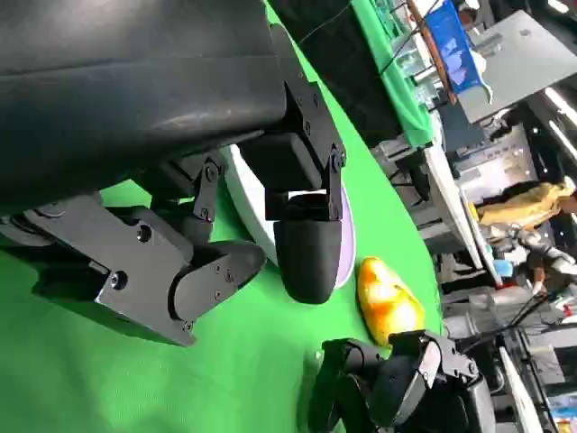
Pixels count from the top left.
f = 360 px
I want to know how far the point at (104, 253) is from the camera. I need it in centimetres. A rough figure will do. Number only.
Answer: 8
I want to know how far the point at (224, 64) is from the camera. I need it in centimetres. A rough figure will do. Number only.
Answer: 7
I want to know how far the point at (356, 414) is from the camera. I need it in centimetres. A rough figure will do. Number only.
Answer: 22
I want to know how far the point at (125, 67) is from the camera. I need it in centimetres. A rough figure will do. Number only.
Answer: 6
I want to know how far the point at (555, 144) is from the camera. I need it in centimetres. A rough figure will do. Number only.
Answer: 443
